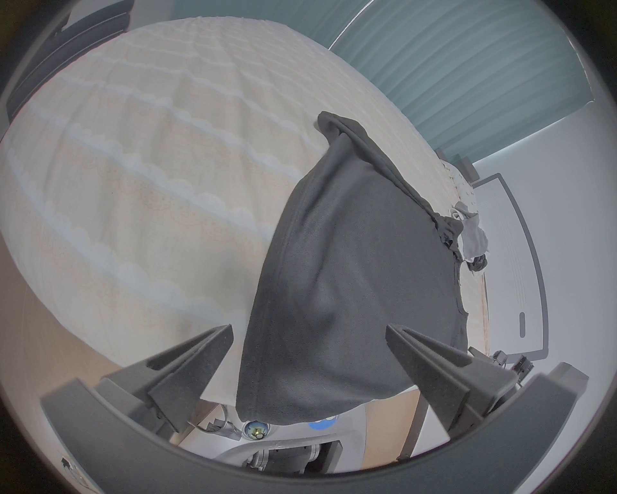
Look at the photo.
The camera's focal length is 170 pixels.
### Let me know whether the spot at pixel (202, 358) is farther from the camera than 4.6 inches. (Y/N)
N

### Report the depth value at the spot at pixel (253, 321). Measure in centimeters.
11.3 centimeters

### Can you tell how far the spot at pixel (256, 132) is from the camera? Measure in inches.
6.4 inches

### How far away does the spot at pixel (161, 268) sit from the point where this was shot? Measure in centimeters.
9.0 centimeters

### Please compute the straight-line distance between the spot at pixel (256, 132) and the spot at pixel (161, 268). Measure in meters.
0.166 meters

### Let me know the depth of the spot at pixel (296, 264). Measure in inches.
5.6 inches

